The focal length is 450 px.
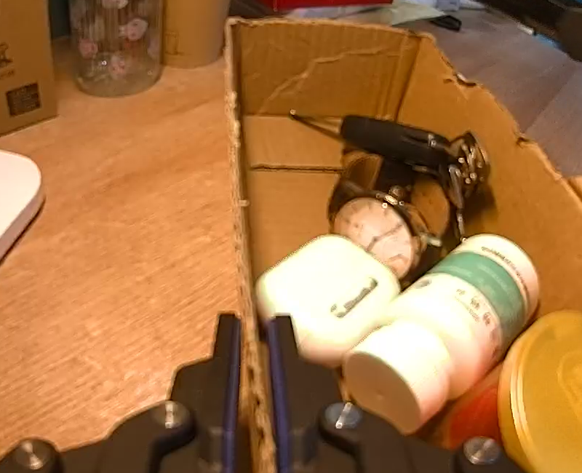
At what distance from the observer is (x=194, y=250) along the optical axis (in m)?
0.192

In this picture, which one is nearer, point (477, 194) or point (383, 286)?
point (383, 286)

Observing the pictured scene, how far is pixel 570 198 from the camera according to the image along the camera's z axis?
14.4cm

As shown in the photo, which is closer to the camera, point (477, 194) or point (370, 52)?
point (477, 194)

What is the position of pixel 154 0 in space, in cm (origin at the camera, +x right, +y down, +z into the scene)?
(-8.4, -15.0, 24.4)

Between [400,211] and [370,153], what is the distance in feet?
0.193

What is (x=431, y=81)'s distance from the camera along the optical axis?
0.796 feet

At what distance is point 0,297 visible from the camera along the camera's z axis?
0.154 metres

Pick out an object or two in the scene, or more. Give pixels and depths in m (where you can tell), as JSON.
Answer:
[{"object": "white pill bottle", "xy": [441, 322], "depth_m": 0.131}, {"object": "open cardboard box", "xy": [397, 68], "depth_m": 0.262}, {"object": "glass jar", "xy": [115, 15]}, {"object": "watch", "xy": [372, 223], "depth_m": 0.173}, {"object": "yellow-lidded jar", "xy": [580, 402], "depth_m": 0.087}, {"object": "white case", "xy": [326, 289], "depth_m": 0.157}]

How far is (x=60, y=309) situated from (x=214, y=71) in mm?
224

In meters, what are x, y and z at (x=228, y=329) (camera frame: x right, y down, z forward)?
(-0.015, 0.023, 0.108)

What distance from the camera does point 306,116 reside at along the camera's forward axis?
27.6 cm

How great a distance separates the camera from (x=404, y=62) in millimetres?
259

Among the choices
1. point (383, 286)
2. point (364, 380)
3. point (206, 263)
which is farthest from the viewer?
point (206, 263)

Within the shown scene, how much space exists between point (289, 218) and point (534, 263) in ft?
0.374

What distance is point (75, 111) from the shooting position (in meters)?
0.255

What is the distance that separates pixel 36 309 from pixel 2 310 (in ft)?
0.050

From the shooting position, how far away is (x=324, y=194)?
0.229m
